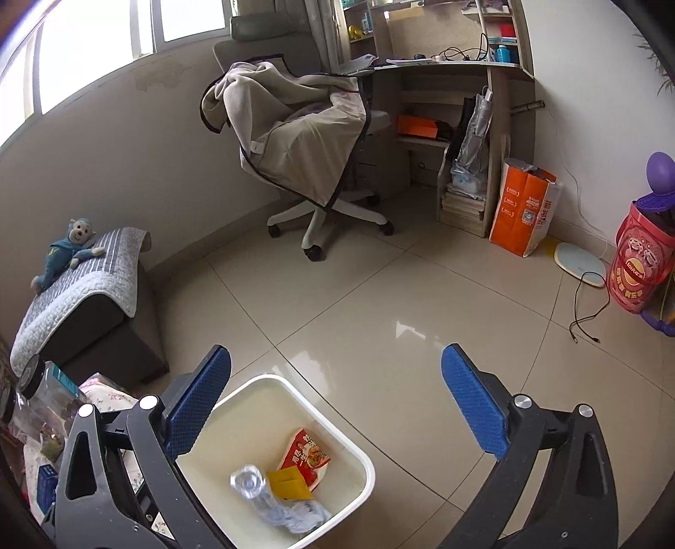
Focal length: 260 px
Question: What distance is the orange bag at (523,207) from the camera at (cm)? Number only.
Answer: 73.3

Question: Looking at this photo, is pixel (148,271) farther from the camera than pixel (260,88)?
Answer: Yep

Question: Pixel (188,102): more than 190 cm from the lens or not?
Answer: Nope

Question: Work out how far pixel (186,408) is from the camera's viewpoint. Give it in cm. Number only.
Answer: 6.7

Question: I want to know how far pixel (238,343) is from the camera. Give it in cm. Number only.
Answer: 73.8

